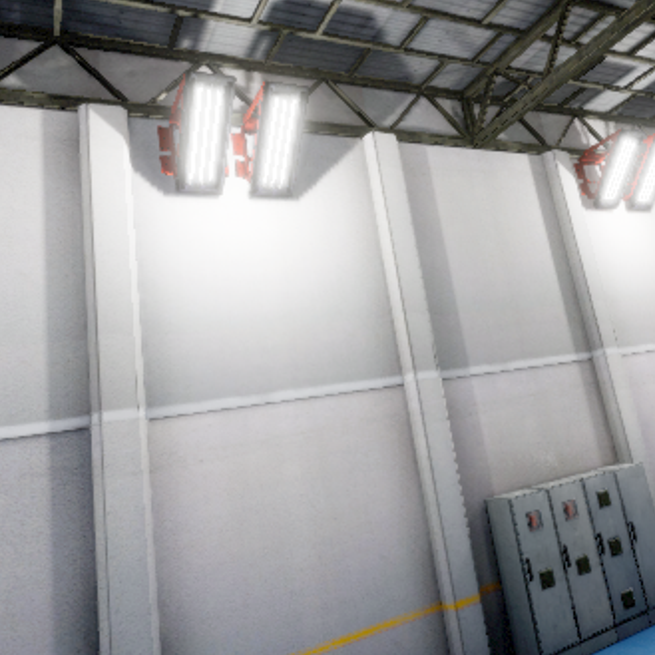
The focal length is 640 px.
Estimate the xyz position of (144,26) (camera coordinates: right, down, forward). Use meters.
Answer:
(-2.45, -4.13, 8.67)

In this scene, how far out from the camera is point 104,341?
7.82 m

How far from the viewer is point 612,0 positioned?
8913mm

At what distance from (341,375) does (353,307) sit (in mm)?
1013

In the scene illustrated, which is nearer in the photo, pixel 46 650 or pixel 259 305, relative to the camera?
pixel 46 650

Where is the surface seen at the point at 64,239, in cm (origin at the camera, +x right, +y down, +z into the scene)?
(-310, -112, 812)

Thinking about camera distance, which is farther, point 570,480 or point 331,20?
point 570,480

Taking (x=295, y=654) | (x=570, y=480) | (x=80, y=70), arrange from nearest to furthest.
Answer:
(x=295, y=654), (x=80, y=70), (x=570, y=480)

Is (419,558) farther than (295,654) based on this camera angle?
Yes

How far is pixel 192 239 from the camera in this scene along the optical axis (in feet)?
28.5

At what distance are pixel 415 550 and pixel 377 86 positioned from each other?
23.8 ft

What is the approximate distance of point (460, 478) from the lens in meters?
9.44

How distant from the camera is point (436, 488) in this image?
9.00 metres

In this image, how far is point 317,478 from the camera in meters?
8.65

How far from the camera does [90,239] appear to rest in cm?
802

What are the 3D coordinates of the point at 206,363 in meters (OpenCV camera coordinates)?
(-1.46, 0.39, 8.43)

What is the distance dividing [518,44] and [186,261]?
20.6 feet

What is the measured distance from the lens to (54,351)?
25.7ft

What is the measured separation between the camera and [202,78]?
791cm

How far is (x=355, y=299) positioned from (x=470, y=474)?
3.10m

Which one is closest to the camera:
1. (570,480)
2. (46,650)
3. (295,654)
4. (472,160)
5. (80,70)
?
(46,650)

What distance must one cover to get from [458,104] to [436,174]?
170 centimetres

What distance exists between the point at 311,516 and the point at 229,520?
3.37 feet
